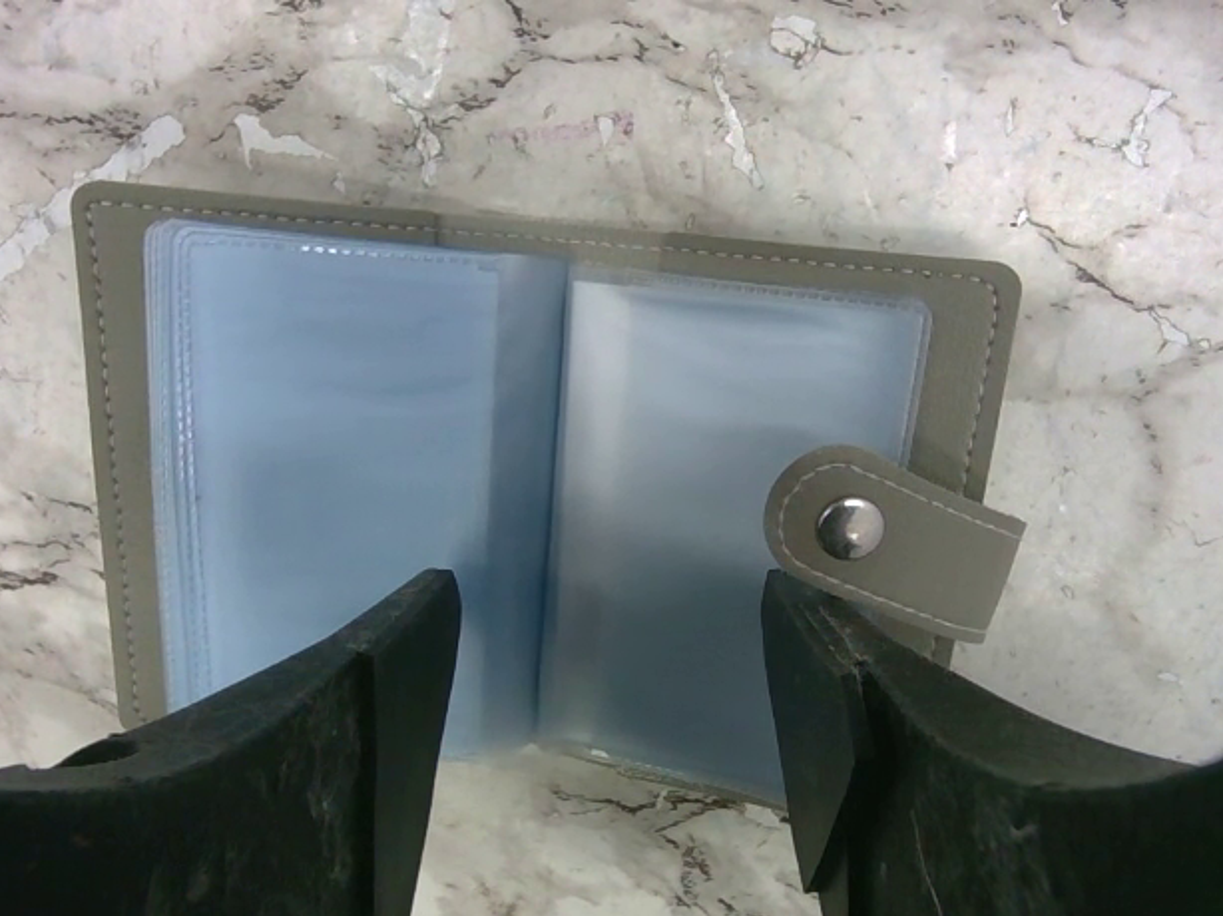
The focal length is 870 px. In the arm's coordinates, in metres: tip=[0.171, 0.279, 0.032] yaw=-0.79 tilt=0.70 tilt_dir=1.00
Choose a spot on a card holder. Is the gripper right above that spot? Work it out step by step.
Card holder: at (494, 399)
Spot straight below the gripper: (619, 580)
Gap right in the picture: about -0.017 m
Gap up in the picture: about 0.034 m
Picture right, in the arm's axes = (cos(yaw), sin(yaw)) = (cos(-0.79), sin(-0.79)) = (0.704, -0.710)
Picture up, in the arm's axes = (-sin(yaw), cos(yaw)) = (0.710, 0.704)
Move = gap right * picture right + gap up * picture up = -0.017 * (0.704, -0.710) + 0.034 * (0.710, 0.704) = (0.012, 0.036) m
New position = tip + move = (0.171, 0.279) + (0.012, 0.036) = (0.183, 0.315) m
Distance to move = sqrt(0.012^2 + 0.036^2) = 0.038 m
Lined up (within 0.02 m)? 0.038 >= 0.02, so no
